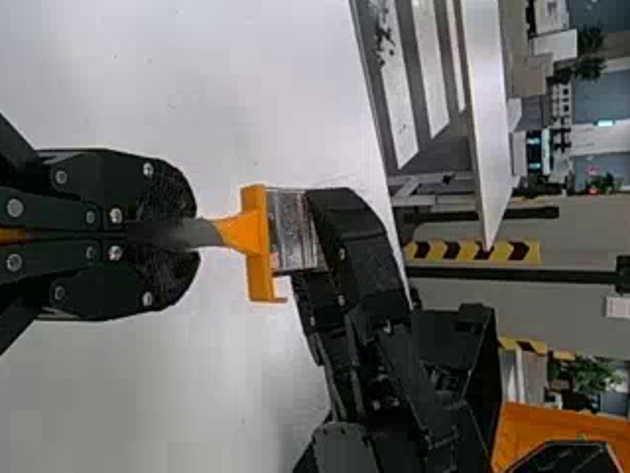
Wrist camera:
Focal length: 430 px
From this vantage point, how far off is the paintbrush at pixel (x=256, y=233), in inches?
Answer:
about 8.7 in
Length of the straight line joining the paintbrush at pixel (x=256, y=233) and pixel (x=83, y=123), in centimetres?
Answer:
about 13.7 cm
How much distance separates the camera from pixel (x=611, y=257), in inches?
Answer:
about 84.3 in
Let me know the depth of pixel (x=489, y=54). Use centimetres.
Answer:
about 132.8 cm
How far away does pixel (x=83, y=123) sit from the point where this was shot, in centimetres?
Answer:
about 26.4 cm
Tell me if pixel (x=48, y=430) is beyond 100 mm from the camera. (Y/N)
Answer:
Y
